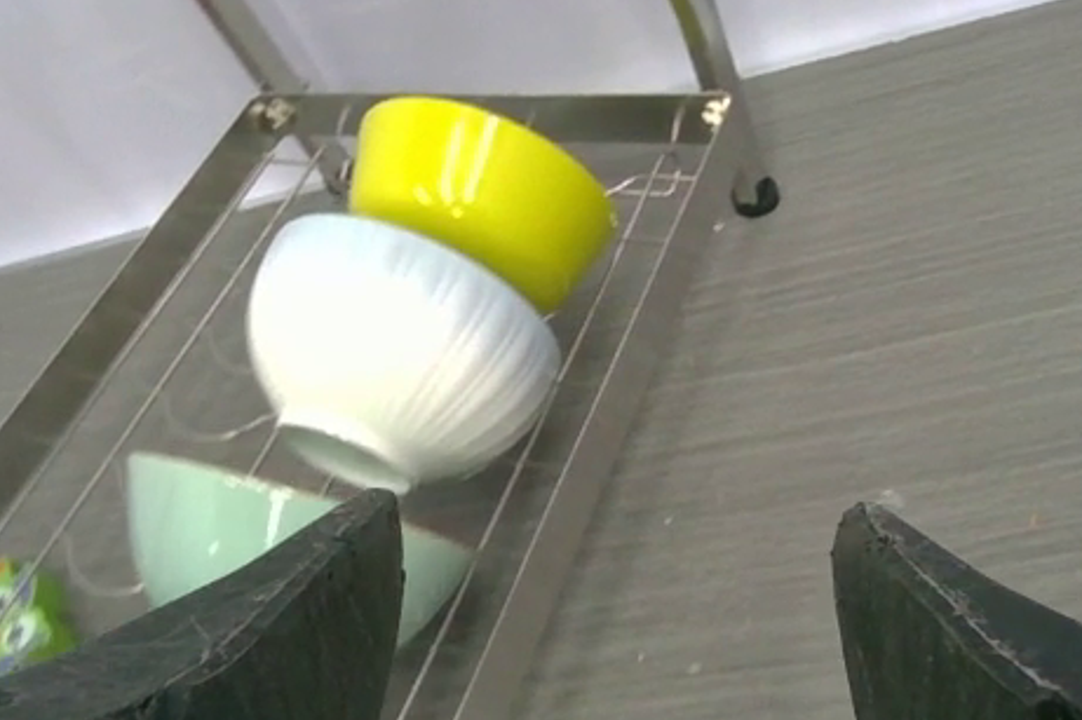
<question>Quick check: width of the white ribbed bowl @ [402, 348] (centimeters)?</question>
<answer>10.6 centimeters.</answer>
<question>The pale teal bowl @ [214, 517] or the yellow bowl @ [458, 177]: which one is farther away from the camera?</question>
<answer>The yellow bowl.</answer>
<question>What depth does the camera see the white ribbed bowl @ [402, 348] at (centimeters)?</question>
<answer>33.0 centimeters.</answer>
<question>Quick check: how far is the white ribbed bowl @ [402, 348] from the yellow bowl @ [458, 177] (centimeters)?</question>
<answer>7.5 centimeters.</answer>
